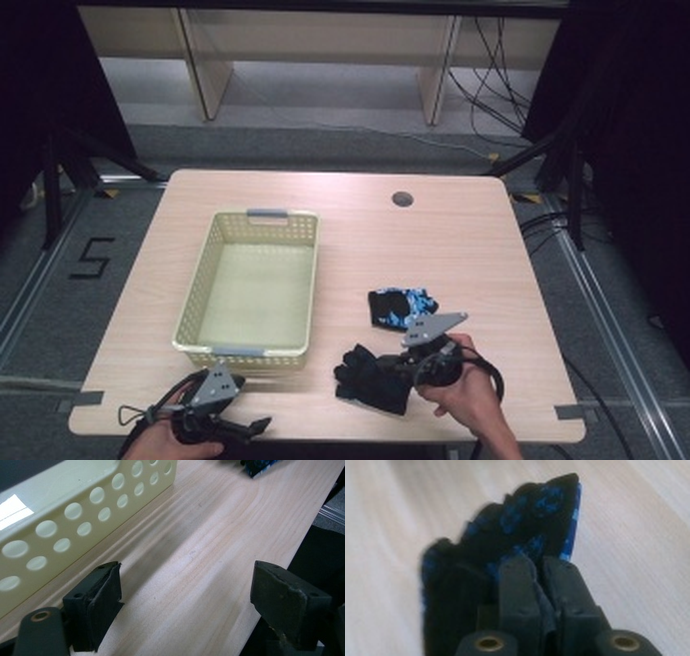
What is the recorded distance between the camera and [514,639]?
0.070 m

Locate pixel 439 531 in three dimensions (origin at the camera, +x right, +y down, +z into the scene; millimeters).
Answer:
(-43, -15, 194)

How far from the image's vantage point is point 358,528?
0.199m

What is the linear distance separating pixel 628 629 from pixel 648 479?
0.089 m

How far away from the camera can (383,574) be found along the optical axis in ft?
0.600

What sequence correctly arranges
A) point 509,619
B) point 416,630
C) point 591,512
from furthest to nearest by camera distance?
point 591,512 → point 416,630 → point 509,619

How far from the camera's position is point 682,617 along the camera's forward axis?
6.38 inches

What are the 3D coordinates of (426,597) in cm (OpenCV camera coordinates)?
(-4.4, 1.9, 16.9)

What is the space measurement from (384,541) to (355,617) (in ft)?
0.148

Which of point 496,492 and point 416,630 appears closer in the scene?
point 416,630

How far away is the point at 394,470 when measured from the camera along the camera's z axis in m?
0.218

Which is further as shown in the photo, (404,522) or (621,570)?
(404,522)

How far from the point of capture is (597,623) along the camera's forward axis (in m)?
0.076

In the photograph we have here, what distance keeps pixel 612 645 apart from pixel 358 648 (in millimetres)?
136

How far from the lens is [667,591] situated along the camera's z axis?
16.8cm

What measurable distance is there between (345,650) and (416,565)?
53mm

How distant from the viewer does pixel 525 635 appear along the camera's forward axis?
0.076 metres

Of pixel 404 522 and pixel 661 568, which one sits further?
pixel 404 522

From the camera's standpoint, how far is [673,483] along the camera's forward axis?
198 millimetres

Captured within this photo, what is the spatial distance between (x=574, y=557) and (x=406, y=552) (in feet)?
0.292

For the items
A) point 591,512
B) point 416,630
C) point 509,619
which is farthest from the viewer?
point 591,512

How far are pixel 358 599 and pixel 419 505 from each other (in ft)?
0.208

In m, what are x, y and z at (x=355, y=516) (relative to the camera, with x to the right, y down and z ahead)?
(-0.095, -0.024, 0.204)
